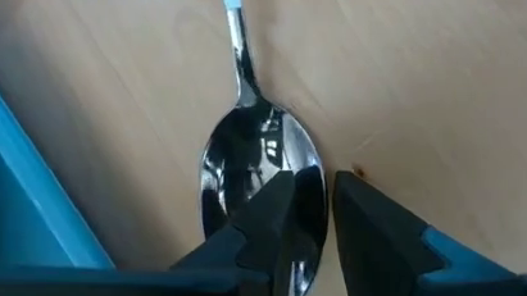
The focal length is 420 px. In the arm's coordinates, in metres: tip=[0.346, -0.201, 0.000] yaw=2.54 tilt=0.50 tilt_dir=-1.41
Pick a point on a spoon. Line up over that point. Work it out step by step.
Spoon: pixel (253, 159)
Spot straight below the gripper: (313, 190)
Error right in the picture ≈ -0.014 m
Error up in the picture ≈ 0.008 m
Picture right, in the arm's axes = (cos(yaw), sin(yaw)) = (cos(2.54), sin(2.54)) = (-0.824, 0.566)
Picture up, in the arm's axes = (-sin(yaw), cos(yaw)) = (-0.566, -0.824)
Move = error right × picture right + error up × picture up = -0.014 × (-0.824, 0.566) + 0.008 × (-0.566, -0.824) = (0.007, -0.015) m
New position = tip + move = (0.346, -0.201) + (0.007, -0.015) = (0.353, -0.216) m
Length of the move = √(0.007² + (-0.015)²) = 0.017 m
Lined up already (within 0.02 m)? 0.017 < 0.02, so yes
